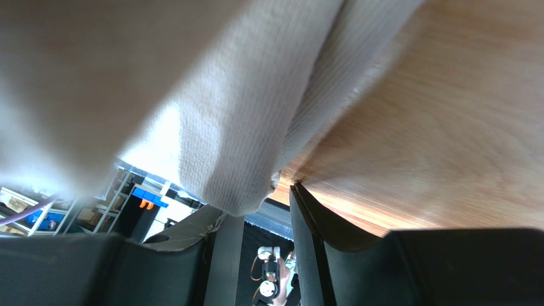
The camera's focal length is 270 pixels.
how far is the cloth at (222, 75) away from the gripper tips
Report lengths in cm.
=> 10.1 centimeters
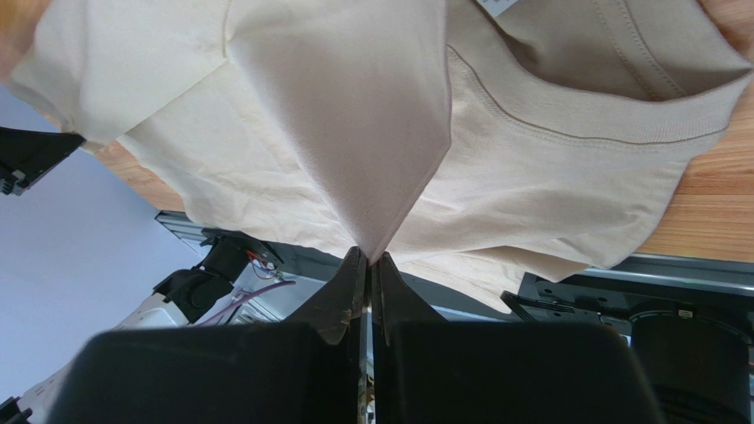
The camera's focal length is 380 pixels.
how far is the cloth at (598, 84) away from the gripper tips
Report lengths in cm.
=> 13.6 centimeters
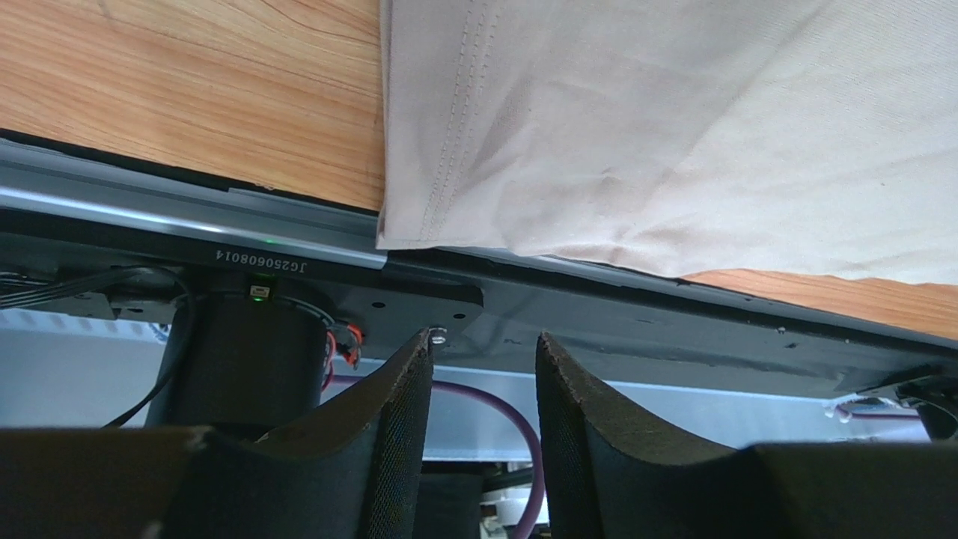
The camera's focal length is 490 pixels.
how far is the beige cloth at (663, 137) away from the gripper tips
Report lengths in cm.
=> 8.4 centimeters
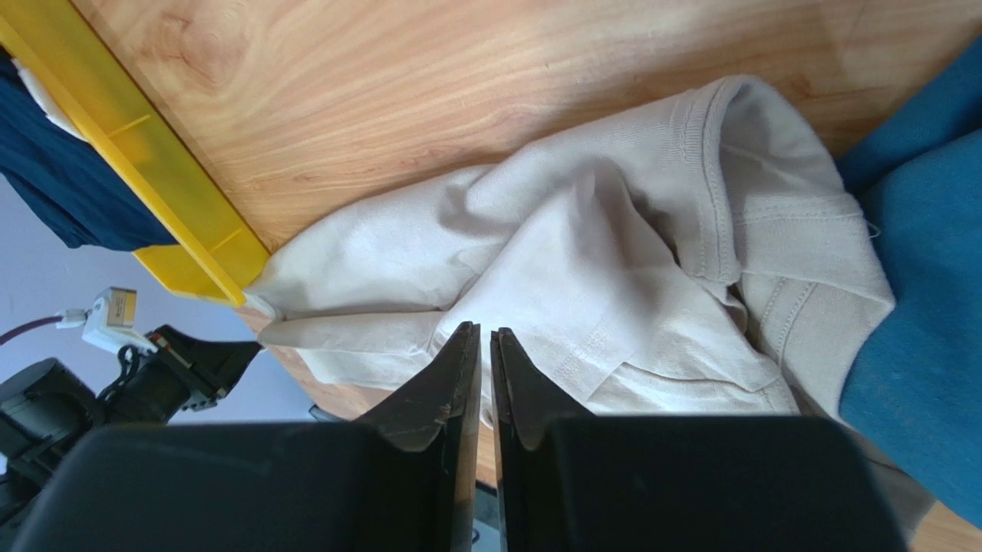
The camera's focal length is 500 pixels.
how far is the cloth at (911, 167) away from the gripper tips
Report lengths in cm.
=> 12.9 centimeters
